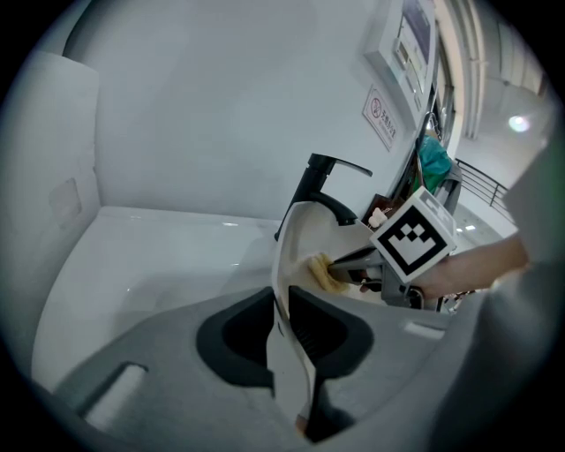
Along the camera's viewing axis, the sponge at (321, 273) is 22.3 cm out.
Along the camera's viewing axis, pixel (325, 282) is 21.8 cm out.
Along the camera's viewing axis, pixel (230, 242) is 21.9 cm out.
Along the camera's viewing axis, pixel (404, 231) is 10.3 cm out.
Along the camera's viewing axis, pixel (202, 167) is 21.1 cm out.
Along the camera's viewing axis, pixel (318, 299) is 7.5 cm out.
